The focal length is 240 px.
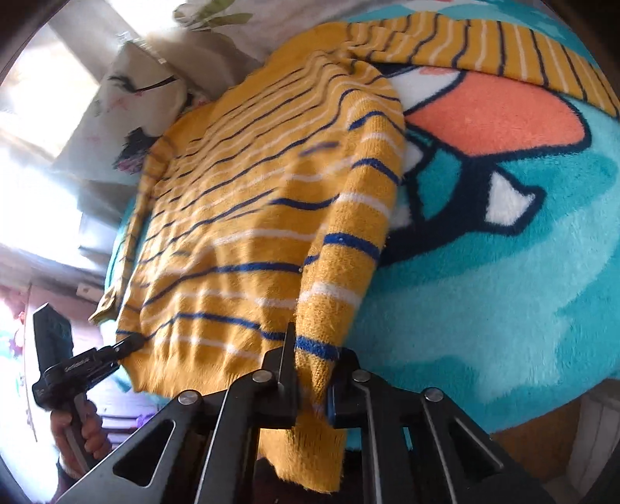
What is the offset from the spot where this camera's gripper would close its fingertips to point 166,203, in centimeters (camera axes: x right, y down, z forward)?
(-21.7, -13.1, 18.2)

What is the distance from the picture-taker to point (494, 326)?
7.7 cm

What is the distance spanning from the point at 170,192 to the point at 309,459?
37.3 centimetres

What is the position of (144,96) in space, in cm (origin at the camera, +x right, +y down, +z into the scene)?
(-29.5, -30.6, 27.3)

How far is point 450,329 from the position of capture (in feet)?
0.29

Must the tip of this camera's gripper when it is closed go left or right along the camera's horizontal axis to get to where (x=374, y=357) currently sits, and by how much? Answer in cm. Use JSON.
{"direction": "right", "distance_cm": 3.1}

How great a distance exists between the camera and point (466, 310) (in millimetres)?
87

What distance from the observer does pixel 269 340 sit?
0.12 m

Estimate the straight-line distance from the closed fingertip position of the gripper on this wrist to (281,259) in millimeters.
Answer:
43

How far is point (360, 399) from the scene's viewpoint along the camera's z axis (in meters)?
0.07

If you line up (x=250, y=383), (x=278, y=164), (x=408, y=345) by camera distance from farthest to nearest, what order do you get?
1. (x=278, y=164)
2. (x=408, y=345)
3. (x=250, y=383)

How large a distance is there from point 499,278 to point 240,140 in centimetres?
26.6

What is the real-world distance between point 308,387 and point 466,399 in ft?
0.23

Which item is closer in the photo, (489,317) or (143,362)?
(489,317)

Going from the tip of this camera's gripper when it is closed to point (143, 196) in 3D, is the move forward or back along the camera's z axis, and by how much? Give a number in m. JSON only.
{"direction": "forward", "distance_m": 0.232}

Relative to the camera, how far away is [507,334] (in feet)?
0.24

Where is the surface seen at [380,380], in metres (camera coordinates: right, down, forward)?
(0.025, 0.040, 0.073)

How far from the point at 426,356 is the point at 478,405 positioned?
0.04m

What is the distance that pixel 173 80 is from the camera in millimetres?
280

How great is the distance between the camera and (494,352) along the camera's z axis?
7.4 centimetres

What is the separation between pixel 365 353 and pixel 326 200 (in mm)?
89

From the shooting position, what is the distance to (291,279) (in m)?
0.13

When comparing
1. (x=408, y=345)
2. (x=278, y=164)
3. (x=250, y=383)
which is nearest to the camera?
(x=250, y=383)

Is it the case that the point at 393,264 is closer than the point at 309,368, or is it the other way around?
the point at 309,368

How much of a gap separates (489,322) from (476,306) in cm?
1.0

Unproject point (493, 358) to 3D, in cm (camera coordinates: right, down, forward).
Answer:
(7.9, 4.0, 7.3)

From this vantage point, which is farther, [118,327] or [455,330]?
[118,327]
